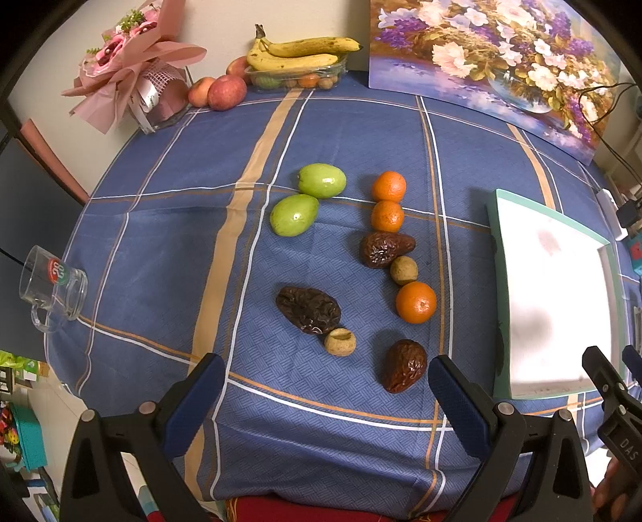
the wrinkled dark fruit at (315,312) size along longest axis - 5.7 cm
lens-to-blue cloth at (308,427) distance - 18.1 cm
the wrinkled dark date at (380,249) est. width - 3.0 cm
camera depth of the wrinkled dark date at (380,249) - 20.6 cm
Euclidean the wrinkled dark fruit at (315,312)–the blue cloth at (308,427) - 9.9 cm
